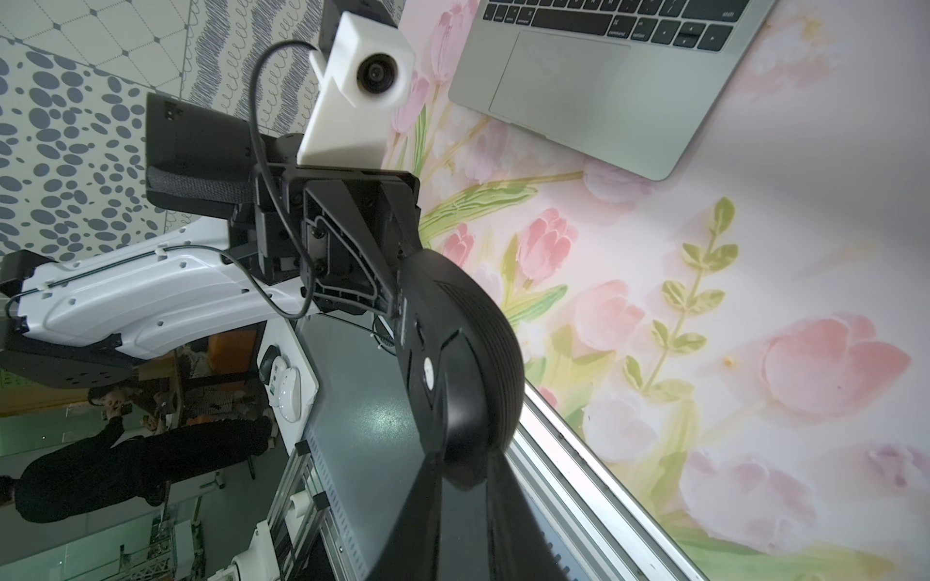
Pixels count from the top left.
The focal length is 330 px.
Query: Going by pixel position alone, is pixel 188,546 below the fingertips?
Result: yes
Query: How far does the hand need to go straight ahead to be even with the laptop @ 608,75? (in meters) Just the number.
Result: 0.290
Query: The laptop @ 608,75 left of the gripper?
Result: no
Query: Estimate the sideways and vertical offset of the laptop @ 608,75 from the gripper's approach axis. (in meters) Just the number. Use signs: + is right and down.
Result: (0.135, -0.114)
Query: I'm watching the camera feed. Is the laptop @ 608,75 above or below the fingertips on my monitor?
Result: above
